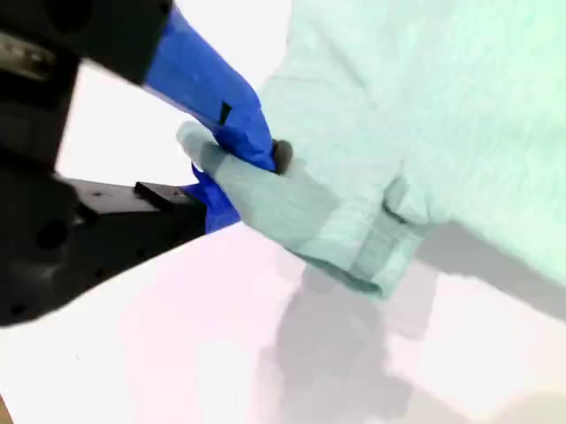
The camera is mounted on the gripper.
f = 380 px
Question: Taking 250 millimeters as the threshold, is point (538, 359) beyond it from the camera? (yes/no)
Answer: No.

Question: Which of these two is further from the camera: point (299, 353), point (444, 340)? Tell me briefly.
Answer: Of the two, point (299, 353) and point (444, 340), the farther is point (299, 353).

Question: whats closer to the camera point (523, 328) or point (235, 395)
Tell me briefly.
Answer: The nearer to the camera, of point (523, 328) and point (235, 395), is point (523, 328).

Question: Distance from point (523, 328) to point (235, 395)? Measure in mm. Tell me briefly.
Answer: As the crow flies, point (235, 395) to point (523, 328) is 137 millimeters.

